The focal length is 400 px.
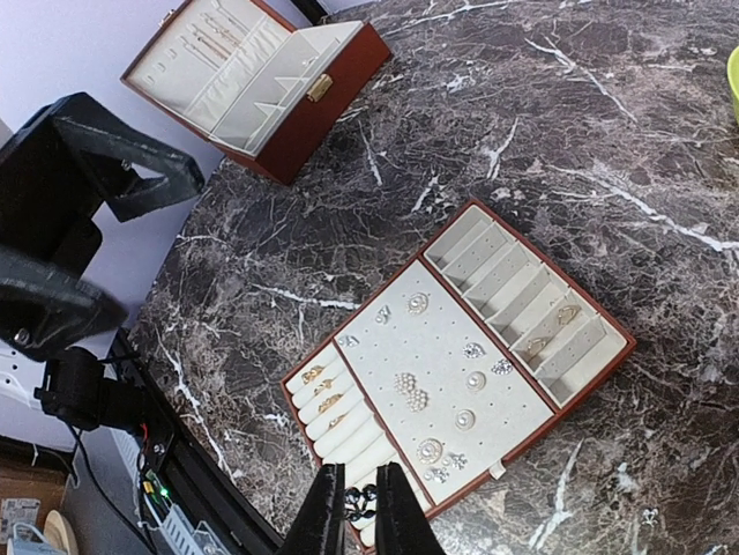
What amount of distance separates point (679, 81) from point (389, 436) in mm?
369

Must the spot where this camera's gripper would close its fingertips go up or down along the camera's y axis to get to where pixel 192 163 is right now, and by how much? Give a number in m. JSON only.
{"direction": "up", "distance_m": 0.091}

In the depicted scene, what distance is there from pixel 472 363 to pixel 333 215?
0.221m

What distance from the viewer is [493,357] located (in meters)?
0.227

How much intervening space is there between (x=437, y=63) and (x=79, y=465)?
84.0cm

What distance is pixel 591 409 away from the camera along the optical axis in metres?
0.199

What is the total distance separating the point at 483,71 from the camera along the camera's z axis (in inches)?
14.21

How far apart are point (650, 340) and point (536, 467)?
0.104 meters

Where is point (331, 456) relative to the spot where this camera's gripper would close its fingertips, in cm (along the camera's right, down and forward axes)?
(-1.9, 7.4, 16.7)

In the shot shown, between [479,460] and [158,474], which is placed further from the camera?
[158,474]

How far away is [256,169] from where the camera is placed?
0.484m

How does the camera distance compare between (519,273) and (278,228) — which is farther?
(278,228)

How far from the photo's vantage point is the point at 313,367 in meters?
0.302

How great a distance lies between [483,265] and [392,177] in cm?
14.6

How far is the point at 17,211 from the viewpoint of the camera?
12.0 centimetres

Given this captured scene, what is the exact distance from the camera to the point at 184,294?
19.93 inches

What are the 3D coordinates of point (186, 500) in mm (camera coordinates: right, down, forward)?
(-184, 237, 351)

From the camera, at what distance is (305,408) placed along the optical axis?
0.291 metres

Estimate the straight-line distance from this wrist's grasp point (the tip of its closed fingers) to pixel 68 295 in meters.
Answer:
0.099

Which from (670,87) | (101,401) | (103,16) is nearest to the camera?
(670,87)

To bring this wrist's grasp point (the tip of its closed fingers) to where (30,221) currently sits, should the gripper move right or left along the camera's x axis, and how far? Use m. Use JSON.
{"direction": "left", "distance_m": 0.141}

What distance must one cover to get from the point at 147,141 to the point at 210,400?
33.3 cm

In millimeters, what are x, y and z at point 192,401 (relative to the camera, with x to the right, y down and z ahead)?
(-189, 140, 407)

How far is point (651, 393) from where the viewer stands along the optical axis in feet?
0.594

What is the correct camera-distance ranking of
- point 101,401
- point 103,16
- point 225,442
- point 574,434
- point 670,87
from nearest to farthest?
point 574,434 < point 670,87 < point 225,442 < point 101,401 < point 103,16

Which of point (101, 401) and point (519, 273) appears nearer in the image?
point (519, 273)

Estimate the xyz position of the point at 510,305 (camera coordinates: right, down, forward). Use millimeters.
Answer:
(97, 17, 239)
